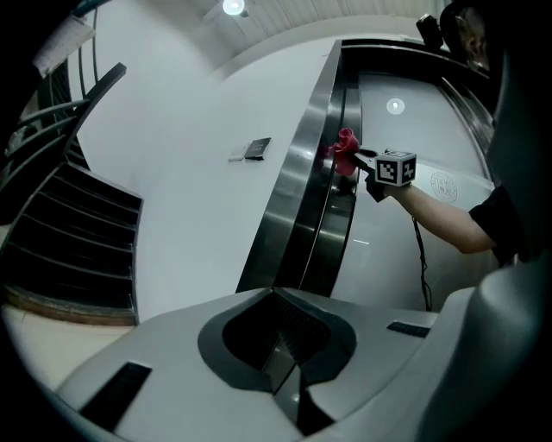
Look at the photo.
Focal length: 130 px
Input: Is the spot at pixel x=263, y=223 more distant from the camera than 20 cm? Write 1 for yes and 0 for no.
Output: 1
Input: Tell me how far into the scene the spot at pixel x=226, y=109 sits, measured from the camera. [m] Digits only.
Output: 0.762
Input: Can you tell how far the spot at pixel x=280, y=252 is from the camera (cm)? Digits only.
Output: 22.9
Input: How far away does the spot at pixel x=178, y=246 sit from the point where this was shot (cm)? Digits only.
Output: 47.1
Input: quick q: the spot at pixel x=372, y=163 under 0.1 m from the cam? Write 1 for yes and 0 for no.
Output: 0
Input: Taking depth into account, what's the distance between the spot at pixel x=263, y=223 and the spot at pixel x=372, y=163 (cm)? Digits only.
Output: 31.2
